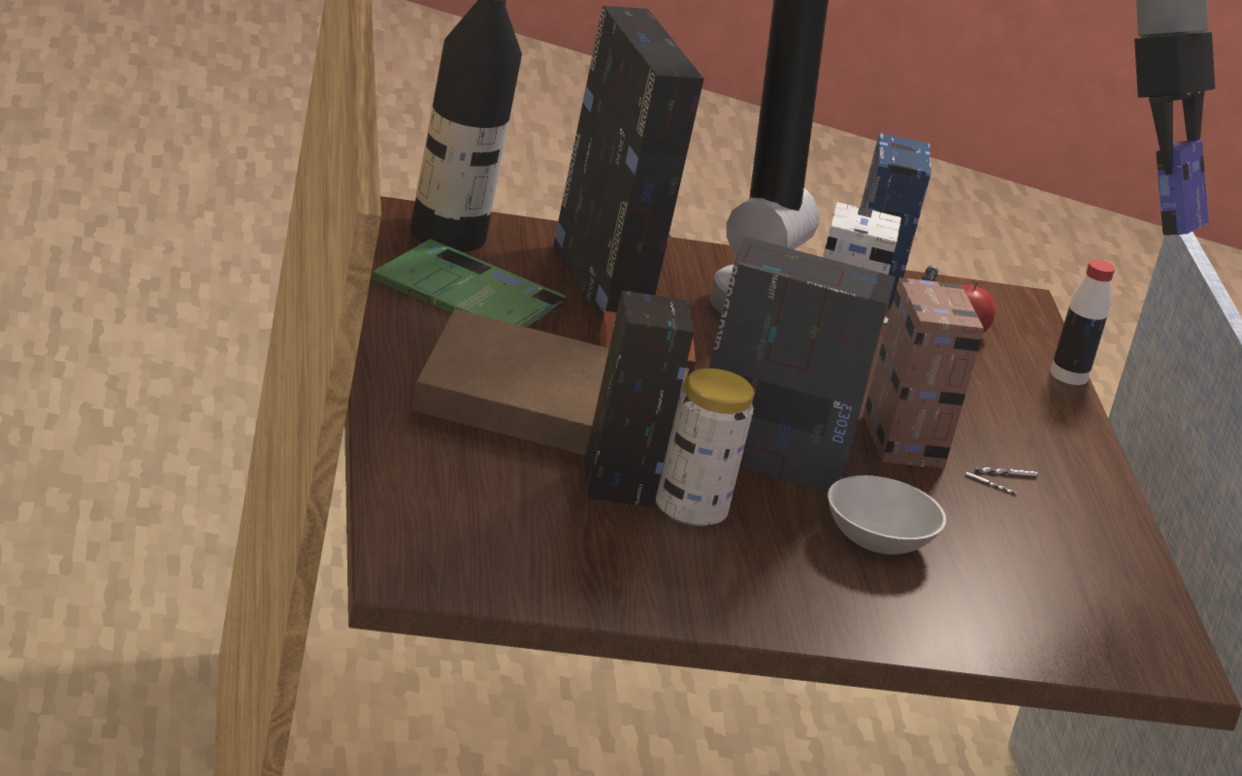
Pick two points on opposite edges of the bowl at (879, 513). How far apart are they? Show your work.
Actual size ≈ 11.6 cm
Edge pixels: (829, 501), (941, 529)
Apparent size = √((941 - 829)² + (529 - 501)²) = 115 px
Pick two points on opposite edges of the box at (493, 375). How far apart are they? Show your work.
Actual size ≈ 17.9 cm
Edge pixels: (428, 359), (596, 401)
Apparent size = √((596 - 428)² + (401 - 359)²) = 173 px
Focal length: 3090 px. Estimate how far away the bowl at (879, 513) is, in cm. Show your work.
Distance = focal length × actual size / apparent size = 3090 × 11.6 / 115 = 311.7 cm
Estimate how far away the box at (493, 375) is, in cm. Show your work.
Distance = focal length × actual size / apparent size = 3090 × 17.9 / 173 = 319.7 cm
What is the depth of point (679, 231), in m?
5.293
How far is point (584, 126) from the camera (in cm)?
347.7
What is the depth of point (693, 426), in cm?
300.9
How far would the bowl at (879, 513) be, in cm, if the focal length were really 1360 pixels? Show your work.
Distance = focal length × actual size / apparent size = 1360 × 11.6 / 115 = 137.2 cm
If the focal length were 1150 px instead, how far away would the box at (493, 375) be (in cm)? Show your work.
Distance = focal length × actual size / apparent size = 1150 × 17.9 / 173 = 119.0 cm
